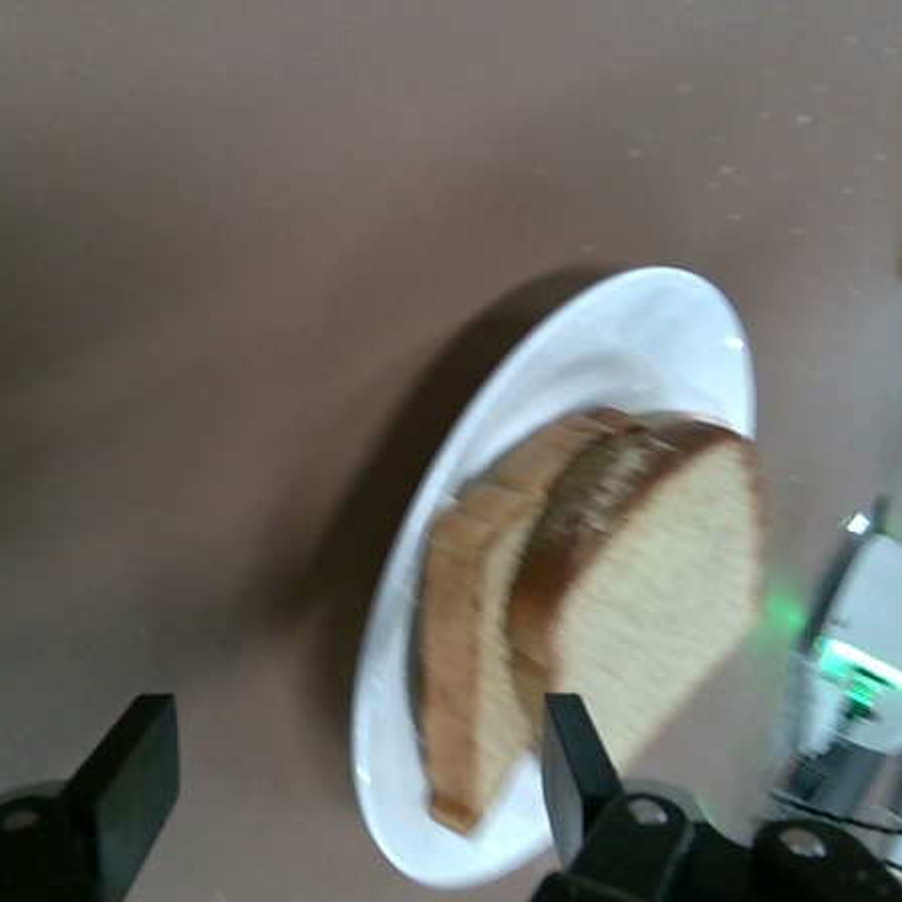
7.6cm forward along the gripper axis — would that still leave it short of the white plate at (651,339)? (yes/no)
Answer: Yes.
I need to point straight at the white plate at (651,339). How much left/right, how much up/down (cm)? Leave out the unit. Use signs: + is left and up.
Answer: [-9.4, +8.3]
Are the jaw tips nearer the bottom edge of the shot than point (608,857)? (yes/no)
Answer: No.
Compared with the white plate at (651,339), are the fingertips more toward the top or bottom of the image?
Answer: Bottom.
